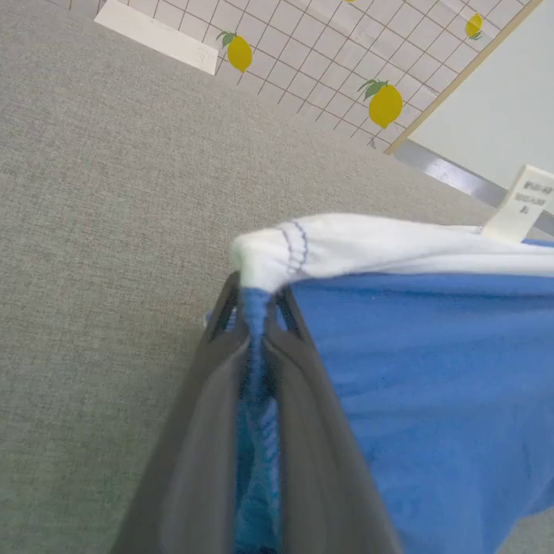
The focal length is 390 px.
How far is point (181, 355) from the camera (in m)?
0.165
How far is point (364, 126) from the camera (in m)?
0.878
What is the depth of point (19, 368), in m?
0.139
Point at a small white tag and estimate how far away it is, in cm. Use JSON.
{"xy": [536, 185], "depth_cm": 12.8}
